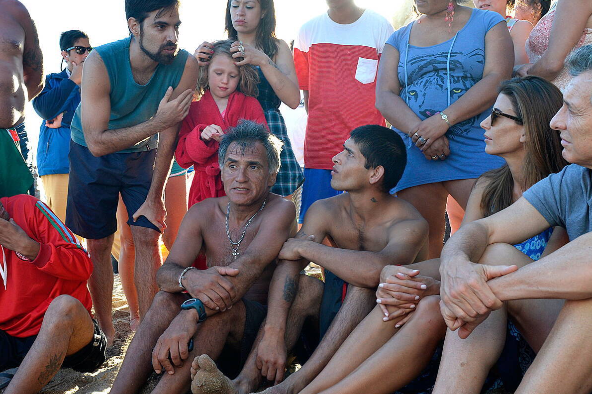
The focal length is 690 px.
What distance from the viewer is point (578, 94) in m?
2.21

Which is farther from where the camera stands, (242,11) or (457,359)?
(242,11)

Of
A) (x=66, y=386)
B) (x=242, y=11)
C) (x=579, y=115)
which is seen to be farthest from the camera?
(x=242, y=11)

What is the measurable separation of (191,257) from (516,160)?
1592mm

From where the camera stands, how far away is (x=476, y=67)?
3675 mm

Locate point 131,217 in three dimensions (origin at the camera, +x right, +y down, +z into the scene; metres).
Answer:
(-1.00, 0.12, 4.16)

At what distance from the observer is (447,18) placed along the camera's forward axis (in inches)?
150

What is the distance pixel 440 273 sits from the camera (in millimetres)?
2390

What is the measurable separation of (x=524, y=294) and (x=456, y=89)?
1860mm

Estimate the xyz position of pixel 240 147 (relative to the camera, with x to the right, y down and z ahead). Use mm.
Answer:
(-280, -249, 3443)

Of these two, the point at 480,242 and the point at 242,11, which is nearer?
the point at 480,242

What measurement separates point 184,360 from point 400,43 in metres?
2.12

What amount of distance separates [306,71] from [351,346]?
243 centimetres

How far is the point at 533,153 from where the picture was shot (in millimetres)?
2798

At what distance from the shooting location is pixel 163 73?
13.7ft

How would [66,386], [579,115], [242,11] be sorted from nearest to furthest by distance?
[579,115]
[66,386]
[242,11]

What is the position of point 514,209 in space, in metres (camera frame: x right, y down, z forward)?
(0.78, 0.04, 2.49)

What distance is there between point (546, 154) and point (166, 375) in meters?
1.82

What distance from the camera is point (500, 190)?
2899 mm

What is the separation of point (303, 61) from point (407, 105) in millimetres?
1093

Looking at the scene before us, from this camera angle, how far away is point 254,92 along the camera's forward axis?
13.7 ft

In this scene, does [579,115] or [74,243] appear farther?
[74,243]

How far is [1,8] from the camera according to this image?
4226mm
